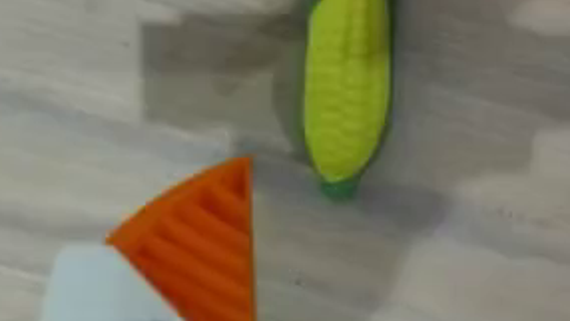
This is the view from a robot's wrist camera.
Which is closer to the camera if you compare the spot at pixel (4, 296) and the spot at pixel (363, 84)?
the spot at pixel (363, 84)
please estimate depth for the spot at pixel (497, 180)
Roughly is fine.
roughly 322 millimeters
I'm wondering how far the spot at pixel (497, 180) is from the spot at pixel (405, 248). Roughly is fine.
roughly 50 millimeters
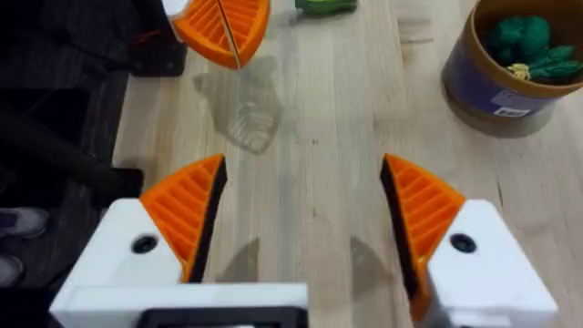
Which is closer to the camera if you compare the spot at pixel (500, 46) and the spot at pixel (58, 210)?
the spot at pixel (500, 46)
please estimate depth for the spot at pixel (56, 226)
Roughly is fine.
roughly 1264 millimeters
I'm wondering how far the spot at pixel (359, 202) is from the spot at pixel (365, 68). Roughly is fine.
roughly 183 millimeters
